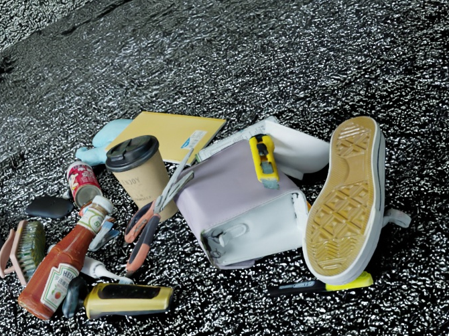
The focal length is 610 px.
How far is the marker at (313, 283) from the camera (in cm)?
71.8
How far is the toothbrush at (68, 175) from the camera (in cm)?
129.5
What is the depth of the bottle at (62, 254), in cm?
93.8
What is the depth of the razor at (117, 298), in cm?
83.5
